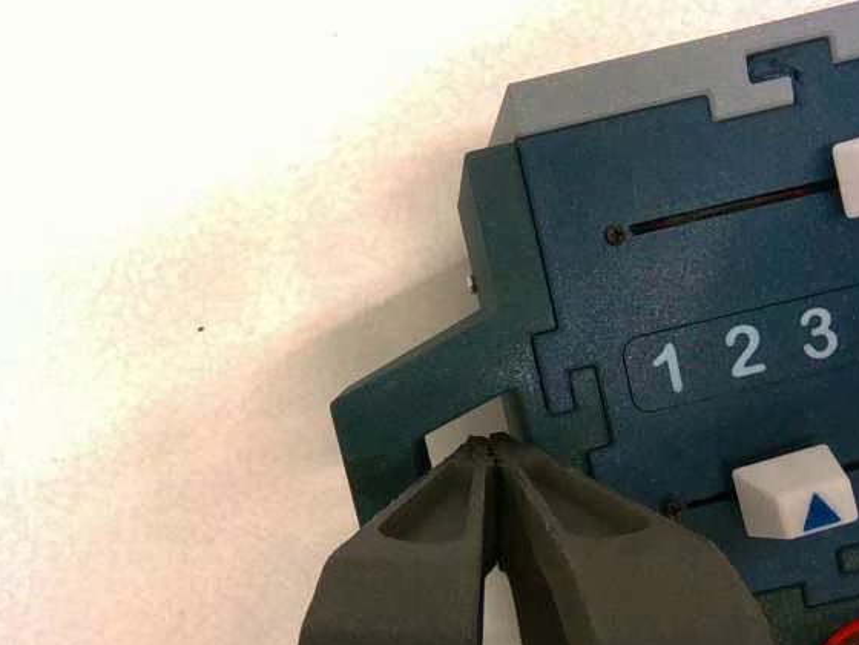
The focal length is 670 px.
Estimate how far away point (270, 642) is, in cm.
21.3
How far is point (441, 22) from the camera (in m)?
0.19
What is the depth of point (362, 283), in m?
0.20
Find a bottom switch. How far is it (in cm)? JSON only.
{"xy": [793, 489], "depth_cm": 12.7}
